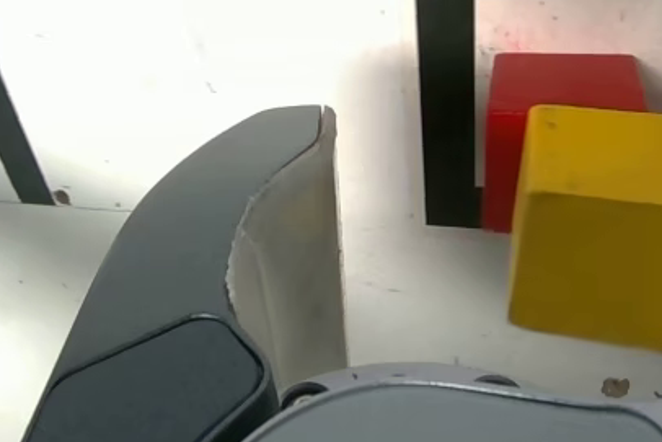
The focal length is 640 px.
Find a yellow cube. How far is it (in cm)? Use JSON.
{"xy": [618, 230], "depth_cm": 13.1}
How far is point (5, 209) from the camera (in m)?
0.30
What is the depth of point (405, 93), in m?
0.21
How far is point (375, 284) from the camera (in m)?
0.26
